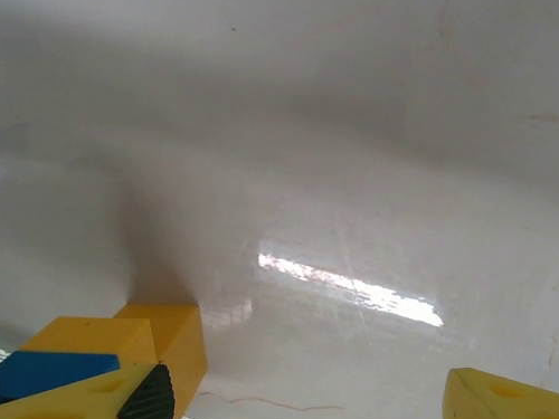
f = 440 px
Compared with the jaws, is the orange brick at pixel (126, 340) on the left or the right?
left
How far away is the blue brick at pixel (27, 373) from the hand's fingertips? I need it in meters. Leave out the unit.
0.073
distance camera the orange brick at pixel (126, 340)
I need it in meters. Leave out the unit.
0.128
